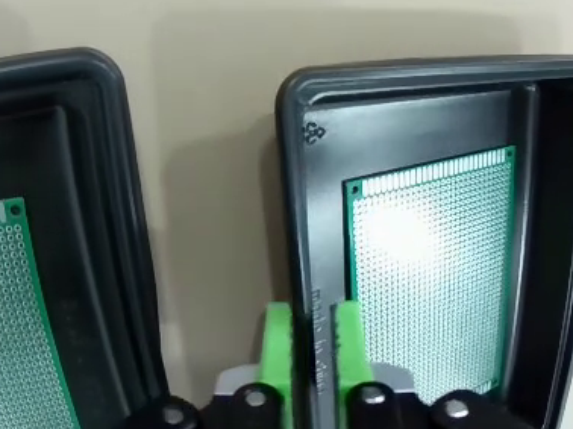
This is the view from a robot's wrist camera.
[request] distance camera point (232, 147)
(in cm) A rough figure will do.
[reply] around 16 centimeters
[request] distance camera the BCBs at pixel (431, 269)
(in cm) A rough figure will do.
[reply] around 19 centimeters
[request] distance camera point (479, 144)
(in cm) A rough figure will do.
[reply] around 18 centimeters
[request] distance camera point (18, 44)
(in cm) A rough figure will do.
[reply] around 13 centimeters
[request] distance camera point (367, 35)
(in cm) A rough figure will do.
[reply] around 17 centimeters
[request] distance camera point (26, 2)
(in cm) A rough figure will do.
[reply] around 13 centimeters
